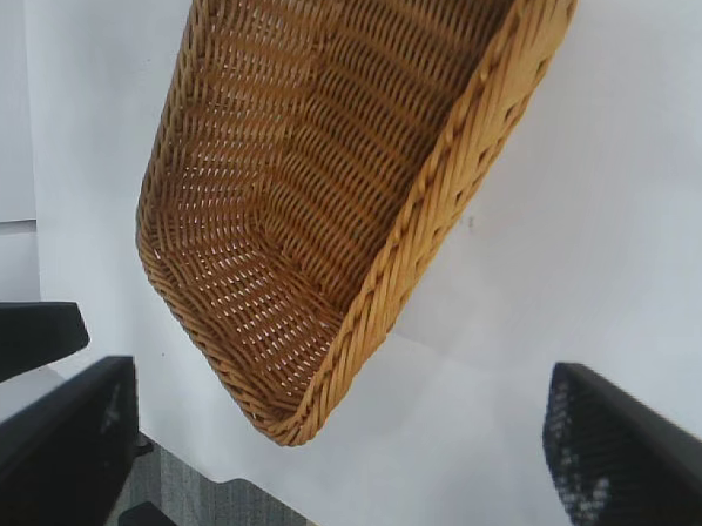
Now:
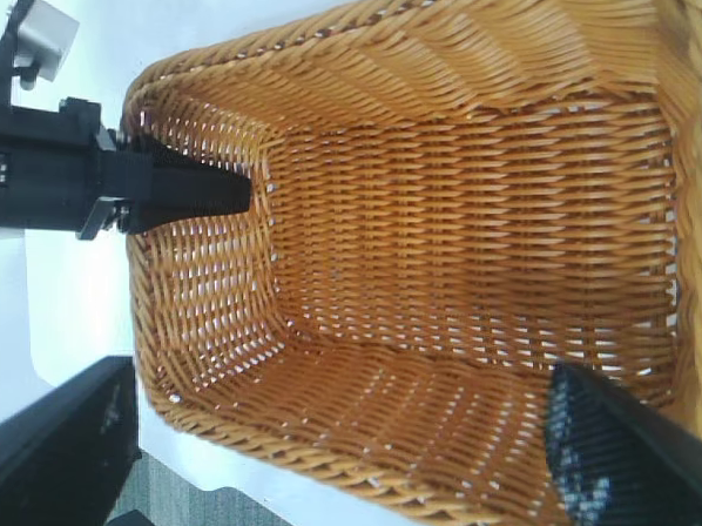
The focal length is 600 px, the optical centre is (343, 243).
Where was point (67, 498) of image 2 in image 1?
on the gripper
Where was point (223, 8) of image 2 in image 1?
out of view
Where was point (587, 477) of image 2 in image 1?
on the gripper
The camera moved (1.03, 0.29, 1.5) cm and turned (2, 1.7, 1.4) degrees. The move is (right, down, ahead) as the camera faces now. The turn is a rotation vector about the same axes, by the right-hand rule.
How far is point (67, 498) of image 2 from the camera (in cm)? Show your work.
Same point in image 1: it moves with the camera, so can't triangulate
Depth by eye ≈ 8.9 cm
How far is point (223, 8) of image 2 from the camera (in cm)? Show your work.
Same point in image 1: out of view, so can't triangulate
Depth by eye ≈ 37.8 cm
